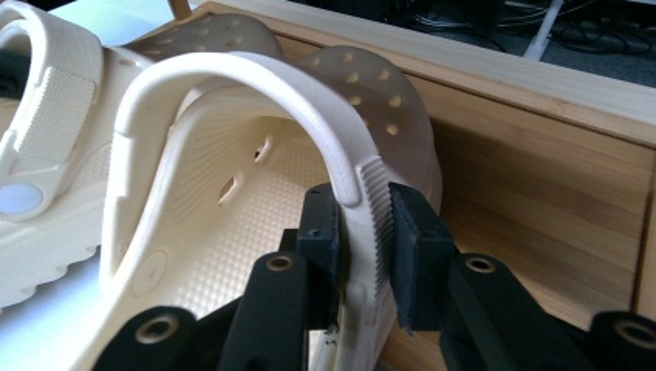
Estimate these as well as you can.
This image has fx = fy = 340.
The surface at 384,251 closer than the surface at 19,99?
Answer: yes
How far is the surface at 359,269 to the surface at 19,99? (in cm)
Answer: approx. 19.8 centimetres
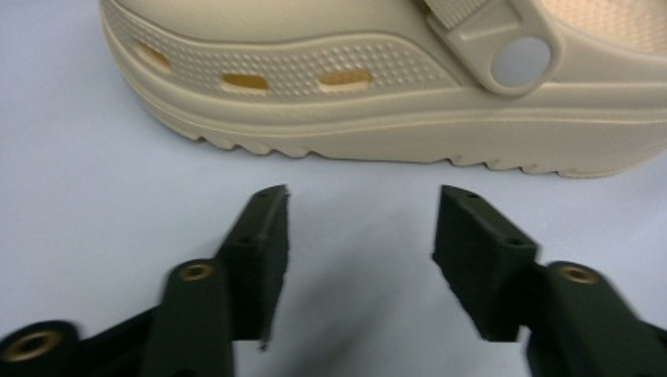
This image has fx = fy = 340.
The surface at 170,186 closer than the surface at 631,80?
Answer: no
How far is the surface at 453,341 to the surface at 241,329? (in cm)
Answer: approx. 8.3 centimetres
